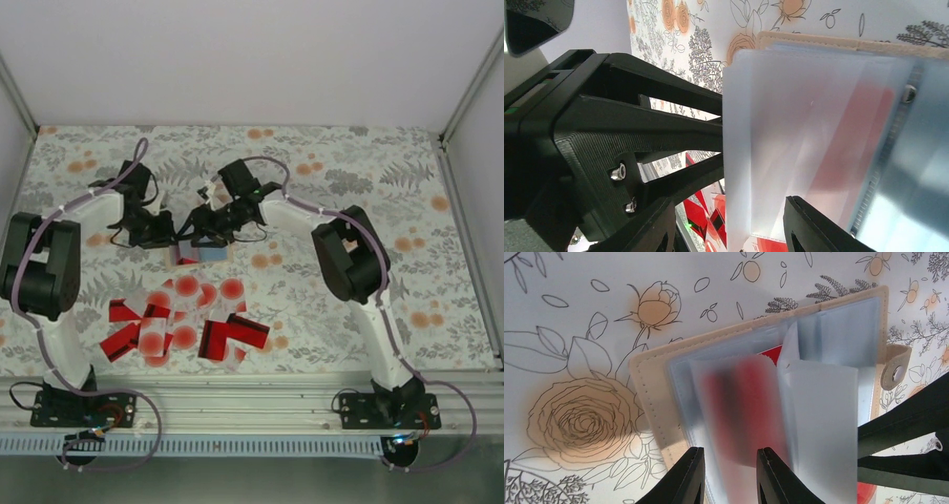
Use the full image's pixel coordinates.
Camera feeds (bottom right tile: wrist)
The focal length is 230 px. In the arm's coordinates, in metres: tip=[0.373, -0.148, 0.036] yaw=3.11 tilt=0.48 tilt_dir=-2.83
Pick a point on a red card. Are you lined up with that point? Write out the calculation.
Red card: pixel (751, 388)
Where the gripper would land: (712, 435)
Offset right in the image ≈ 0.019 m
Offset up in the image ≈ 0.023 m
Image right, in the arm's axes = (cos(yaw), sin(yaw)) = (cos(3.11), sin(3.11)) = (-1.000, 0.032)
Image up, in the arm's axes = (-sin(yaw), cos(yaw)) = (-0.032, -1.000)
Move = offset right · image right + offset up · image up = 0.019 · (-1.000, 0.032) + 0.023 · (-0.032, -1.000) = (-0.020, -0.022) m
Goal = tip + move = (0.373, -0.148) + (-0.020, -0.022) = (0.353, -0.170) m
Distance to move = √((-0.020)² + (-0.022)²) = 0.030 m
Lined up (within 0.02 m)? 0.030 ≥ 0.02, so no
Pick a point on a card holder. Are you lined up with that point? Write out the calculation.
Card holder: pixel (646, 388)
Where the gripper would land: (712, 435)
Offset right in the image ≈ -0.028 m
Offset up in the image ≈ 0.028 m
Image right, in the arm's axes = (cos(yaw), sin(yaw)) = (cos(3.11), sin(3.11)) = (-1.000, 0.032)
Image up, in the arm's axes = (-sin(yaw), cos(yaw)) = (-0.032, -1.000)
Move = offset right · image right + offset up · image up = -0.028 · (-1.000, 0.032) + 0.028 · (-0.032, -1.000) = (0.027, -0.029) m
Goal = tip + move = (0.373, -0.148) + (0.027, -0.029) = (0.400, -0.177) m
Distance to move = √(0.027² + (-0.029)²) = 0.040 m
Lined up (within 0.02 m)? 0.040 ≥ 0.02, so no
